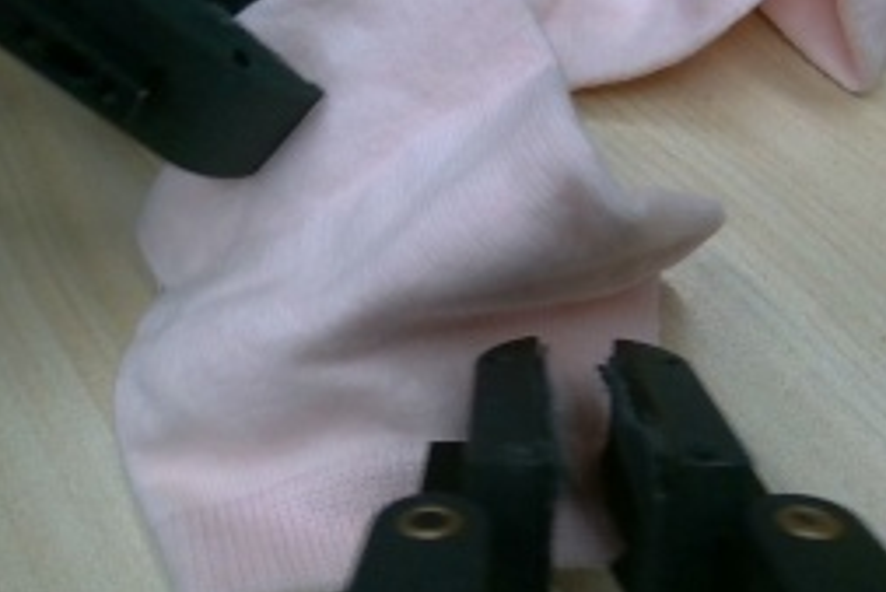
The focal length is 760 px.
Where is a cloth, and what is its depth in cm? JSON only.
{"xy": [435, 232], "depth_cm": 7.9}
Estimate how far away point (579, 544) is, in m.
0.089
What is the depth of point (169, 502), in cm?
9.4
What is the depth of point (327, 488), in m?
0.092
